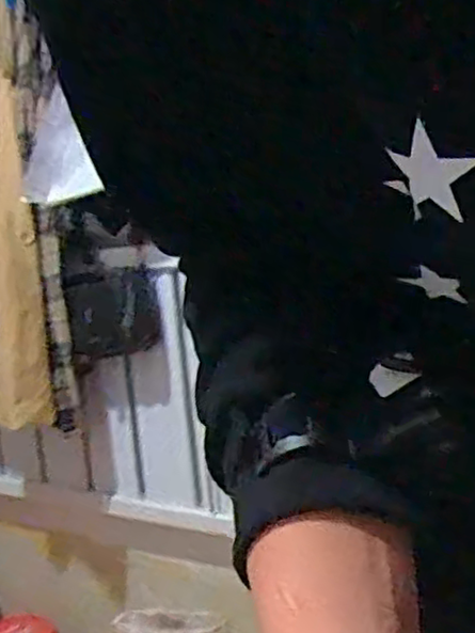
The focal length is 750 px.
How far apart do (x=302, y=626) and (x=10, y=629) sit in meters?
1.855

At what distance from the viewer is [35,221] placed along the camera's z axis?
133.7 centimetres

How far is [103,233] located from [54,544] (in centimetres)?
99.9

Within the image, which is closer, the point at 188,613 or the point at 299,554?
the point at 299,554

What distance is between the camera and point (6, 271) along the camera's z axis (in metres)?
1.291

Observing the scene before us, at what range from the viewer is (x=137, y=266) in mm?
1339

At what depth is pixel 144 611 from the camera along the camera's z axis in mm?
1568

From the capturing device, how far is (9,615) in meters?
1.922

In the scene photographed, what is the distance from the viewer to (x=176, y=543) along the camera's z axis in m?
1.720

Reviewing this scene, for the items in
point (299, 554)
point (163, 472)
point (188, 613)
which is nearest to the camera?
point (299, 554)

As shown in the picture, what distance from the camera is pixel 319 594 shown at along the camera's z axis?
264mm

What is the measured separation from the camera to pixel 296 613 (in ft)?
0.854

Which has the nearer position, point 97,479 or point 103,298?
point 103,298

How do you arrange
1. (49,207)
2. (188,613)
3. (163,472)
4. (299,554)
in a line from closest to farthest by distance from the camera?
1. (299,554)
2. (49,207)
3. (163,472)
4. (188,613)

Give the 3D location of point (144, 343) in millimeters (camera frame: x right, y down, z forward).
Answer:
(-169, 49, 1352)

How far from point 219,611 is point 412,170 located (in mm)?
1527

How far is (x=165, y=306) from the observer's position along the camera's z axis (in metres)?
1.368

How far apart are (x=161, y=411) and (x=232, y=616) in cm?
51.4

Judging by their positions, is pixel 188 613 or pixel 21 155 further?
pixel 188 613

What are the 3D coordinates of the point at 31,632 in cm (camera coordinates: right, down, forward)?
(-53.3, 81.9, 186.5)

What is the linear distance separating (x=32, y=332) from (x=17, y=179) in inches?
10.56

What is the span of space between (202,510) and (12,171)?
71.9 centimetres

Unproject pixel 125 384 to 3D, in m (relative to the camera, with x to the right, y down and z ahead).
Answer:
(-0.227, 0.138, 1.494)
